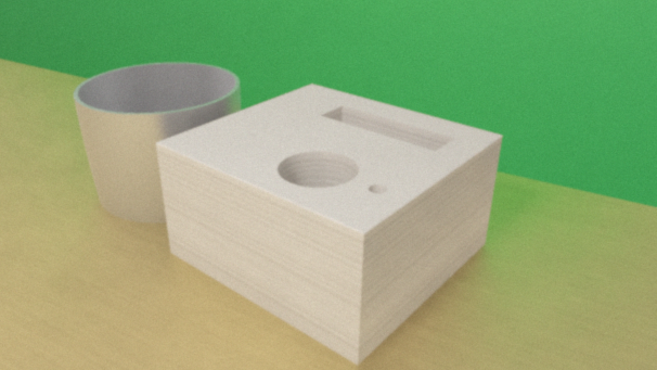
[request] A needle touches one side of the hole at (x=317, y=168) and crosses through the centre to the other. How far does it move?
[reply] 4.0 cm
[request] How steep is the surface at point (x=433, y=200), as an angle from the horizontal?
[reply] 90 deg
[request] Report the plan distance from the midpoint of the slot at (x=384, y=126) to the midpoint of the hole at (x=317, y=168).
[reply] 6.5 cm
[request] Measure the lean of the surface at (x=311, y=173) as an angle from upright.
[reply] 0 deg
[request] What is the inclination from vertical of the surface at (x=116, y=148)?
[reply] 2 deg
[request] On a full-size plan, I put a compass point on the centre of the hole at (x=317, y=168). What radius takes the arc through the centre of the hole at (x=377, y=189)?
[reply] 3.4 cm
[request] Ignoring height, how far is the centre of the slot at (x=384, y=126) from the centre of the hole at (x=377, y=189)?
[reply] 7.5 cm
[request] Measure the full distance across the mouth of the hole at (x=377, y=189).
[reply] 0.9 cm
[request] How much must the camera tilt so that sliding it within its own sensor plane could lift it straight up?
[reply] 28 deg
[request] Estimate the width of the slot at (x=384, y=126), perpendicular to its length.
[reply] 2.1 cm
